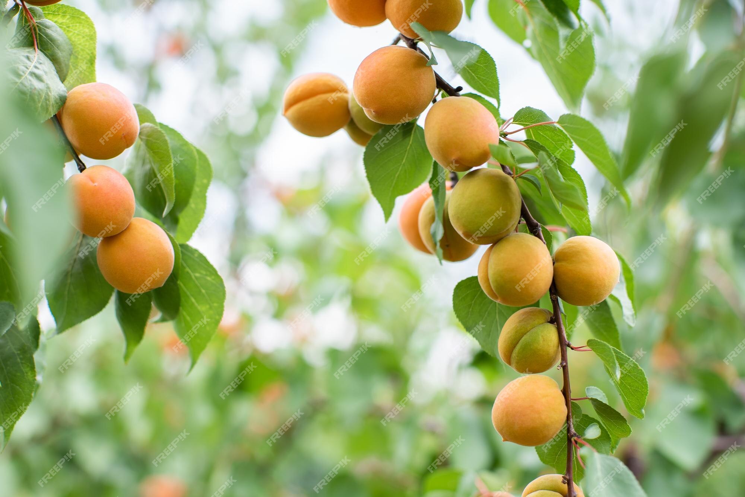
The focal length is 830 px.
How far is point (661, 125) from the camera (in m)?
0.309
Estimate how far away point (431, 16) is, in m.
0.471
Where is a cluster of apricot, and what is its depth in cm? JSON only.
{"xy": [112, 191], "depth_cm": 46.2}
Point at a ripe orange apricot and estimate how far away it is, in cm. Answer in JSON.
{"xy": [99, 120], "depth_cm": 46.3}
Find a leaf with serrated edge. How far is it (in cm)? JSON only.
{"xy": [396, 163], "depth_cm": 54.3}
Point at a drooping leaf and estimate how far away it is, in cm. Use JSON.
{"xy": [198, 302], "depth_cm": 55.2}
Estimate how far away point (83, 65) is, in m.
0.517
